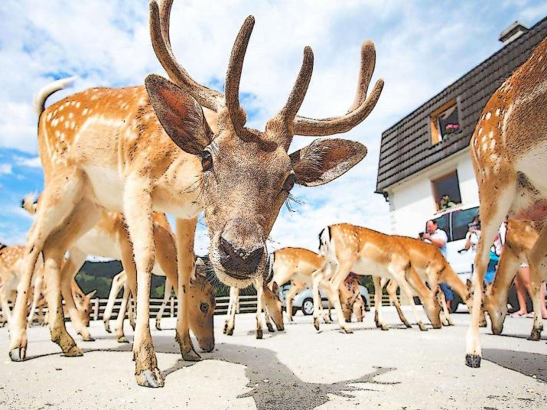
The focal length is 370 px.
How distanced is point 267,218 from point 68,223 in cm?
274

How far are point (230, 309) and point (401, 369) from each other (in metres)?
3.41

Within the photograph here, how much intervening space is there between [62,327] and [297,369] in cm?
217

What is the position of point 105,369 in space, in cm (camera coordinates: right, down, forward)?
(-123, 121, 264)

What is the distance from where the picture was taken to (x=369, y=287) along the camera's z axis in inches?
690

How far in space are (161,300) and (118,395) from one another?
10425 mm

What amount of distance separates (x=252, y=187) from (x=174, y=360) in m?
1.88

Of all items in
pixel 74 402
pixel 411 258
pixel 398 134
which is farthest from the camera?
pixel 398 134

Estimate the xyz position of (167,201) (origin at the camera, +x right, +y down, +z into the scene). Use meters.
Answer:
(-0.85, -0.03, 2.90)

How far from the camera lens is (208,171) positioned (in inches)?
89.0

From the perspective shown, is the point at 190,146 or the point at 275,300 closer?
the point at 190,146

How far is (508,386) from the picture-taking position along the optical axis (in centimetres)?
227

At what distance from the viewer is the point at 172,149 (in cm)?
286

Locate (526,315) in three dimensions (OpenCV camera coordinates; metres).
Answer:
(5.64, 2.47, 8.41)

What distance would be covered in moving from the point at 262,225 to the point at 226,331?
4045mm

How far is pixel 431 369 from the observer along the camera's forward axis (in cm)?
282

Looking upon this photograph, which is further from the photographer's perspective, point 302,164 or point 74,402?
point 302,164

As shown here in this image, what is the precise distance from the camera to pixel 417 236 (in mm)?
14847

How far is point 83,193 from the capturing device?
3.61 m

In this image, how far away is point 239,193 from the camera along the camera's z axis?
2017 millimetres

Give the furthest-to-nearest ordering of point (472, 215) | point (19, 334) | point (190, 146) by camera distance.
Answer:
point (472, 215) → point (19, 334) → point (190, 146)

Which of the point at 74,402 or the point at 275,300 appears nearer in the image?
the point at 74,402

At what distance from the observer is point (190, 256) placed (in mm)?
3345
